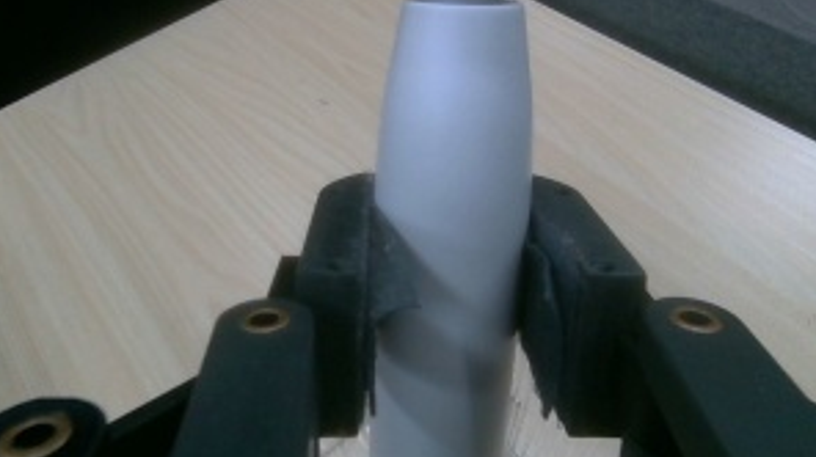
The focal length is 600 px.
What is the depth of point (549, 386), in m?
0.081
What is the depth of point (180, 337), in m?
0.336
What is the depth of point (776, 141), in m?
0.377
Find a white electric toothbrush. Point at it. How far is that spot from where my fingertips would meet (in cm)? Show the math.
Where the fingertips would meet: pixel (435, 216), depth: about 11.2 cm
White electric toothbrush: pixel (456, 117), depth: about 8.2 cm
Ahead = object depth - fingertip depth = 8.2 - 11.2 = -3.0 cm
Right of the fingertips: about 0.1 cm
Down from the fingertips: about -1.5 cm
Total distance = sqrt(ahead^2 + right^2 + down^2) = sqrt((-3.0)^2 + 0.1^2 + (-1.5)^2) = 3.4 cm
